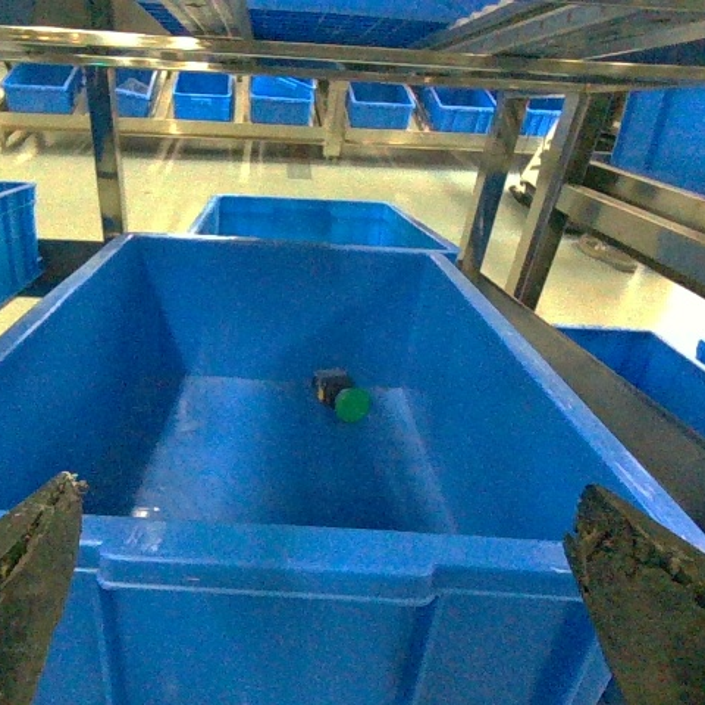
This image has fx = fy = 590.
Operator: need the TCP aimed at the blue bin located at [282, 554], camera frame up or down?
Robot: Down.
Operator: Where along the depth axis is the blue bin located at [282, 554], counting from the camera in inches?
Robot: About 8.4 inches.
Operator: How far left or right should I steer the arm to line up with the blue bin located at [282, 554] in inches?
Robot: Left by 0.3 inches.
